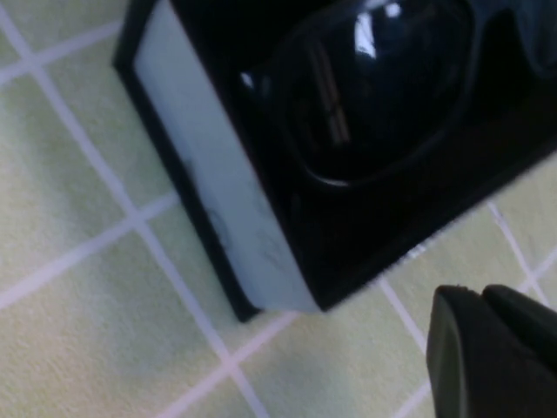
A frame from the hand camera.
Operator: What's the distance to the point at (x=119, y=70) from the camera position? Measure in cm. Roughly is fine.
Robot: ~14 centimetres
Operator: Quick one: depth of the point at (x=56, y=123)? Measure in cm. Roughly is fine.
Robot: ~13 centimetres
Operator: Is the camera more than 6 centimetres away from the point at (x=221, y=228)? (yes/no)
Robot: yes
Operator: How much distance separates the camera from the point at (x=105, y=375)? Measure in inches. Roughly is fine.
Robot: ~5 inches
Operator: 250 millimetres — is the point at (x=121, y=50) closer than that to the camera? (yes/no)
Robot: yes
